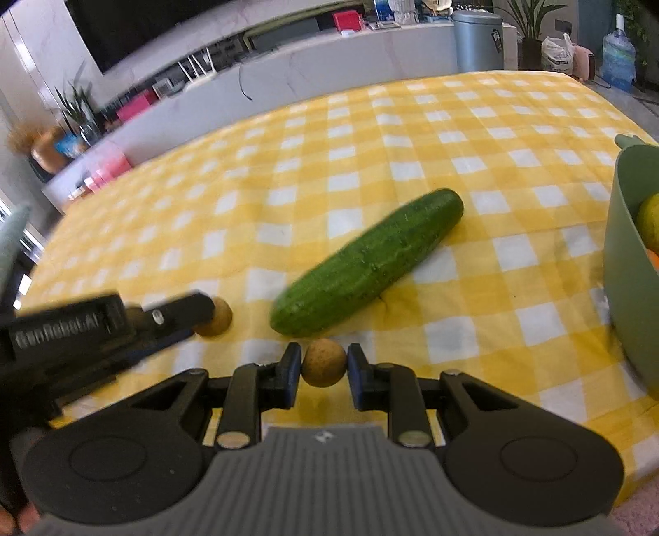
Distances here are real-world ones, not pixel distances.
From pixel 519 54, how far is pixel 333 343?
2.025 m

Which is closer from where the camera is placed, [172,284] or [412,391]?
[412,391]

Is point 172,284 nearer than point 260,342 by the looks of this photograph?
No

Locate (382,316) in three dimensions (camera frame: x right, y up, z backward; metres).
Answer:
(0.037, -0.025, -0.191)

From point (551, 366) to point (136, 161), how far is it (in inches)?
83.09

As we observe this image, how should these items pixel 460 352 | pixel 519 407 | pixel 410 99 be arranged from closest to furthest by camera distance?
pixel 519 407 < pixel 460 352 < pixel 410 99

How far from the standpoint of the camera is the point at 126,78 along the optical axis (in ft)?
4.379

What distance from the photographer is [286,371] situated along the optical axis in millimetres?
100

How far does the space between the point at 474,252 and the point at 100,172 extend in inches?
79.83

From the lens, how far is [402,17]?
1.150 metres

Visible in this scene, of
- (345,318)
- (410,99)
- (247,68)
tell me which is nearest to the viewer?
(345,318)

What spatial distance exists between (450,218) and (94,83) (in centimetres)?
229.3

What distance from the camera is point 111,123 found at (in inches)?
60.76

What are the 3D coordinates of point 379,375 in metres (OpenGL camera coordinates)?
(0.018, -0.033, -0.099)

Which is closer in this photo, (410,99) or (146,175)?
(410,99)

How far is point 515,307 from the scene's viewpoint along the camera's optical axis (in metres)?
0.168

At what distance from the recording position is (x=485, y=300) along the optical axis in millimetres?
177

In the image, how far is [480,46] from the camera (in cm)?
98.5

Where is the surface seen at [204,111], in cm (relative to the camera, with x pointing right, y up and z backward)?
(-65.4, 89.8, -141.1)

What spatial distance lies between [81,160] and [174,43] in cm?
99.1

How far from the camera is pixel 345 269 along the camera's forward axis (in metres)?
0.180

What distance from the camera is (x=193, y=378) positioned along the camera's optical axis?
0.084m

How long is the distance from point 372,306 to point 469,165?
6.84 inches
